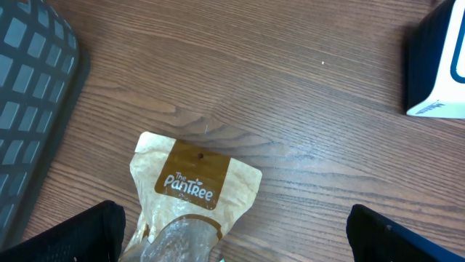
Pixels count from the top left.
In the camera frame (x right, y down, z forward), what are the coordinates of the brown pouch if the origin is placed at the point where the gripper's fingertips meet? Use centimeters.
Answer: -4.2, 2.9, 15.4
Provide the 3D position vector of the scanner in the camera's frame, axes x right, y down, z forward, in centimeters.
Answer: 20.7, -6.7, 23.5
